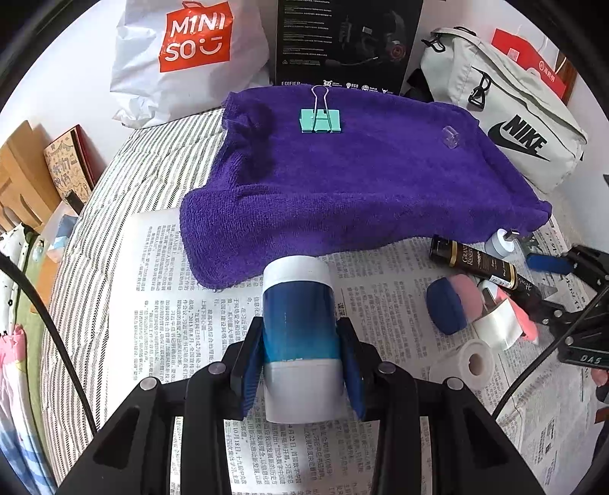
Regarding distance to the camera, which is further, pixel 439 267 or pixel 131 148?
pixel 131 148

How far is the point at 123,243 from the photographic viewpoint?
0.145 metres

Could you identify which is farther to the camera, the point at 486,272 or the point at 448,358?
the point at 486,272

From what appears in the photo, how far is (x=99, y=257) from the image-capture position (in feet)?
0.463

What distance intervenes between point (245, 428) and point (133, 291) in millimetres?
111

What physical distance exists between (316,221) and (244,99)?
6.06 inches

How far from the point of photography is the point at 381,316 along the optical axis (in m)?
0.131

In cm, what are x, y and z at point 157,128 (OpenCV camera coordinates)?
(-20.2, -19.1, 24.2)

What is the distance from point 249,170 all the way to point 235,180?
0.022 meters

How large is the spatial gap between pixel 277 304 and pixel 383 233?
85 mm

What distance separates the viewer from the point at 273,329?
9.7 cm

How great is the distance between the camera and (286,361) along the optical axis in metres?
0.088

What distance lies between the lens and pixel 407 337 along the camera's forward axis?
0.124 meters

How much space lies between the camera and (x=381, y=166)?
193mm

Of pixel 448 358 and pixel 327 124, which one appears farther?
pixel 327 124

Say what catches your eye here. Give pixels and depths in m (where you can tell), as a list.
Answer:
- small clear cap [450,136]
- white Nike bag [506,102]
- blue-and-white bottle [301,335]: 0.092 m
- Miniso bag [190,53]
- black Edifier box [342,42]
- purple towel [342,171]: 0.186 m

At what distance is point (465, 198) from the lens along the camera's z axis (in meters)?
0.184

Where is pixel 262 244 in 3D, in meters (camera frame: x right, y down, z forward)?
(-0.022, -0.011, 0.130)
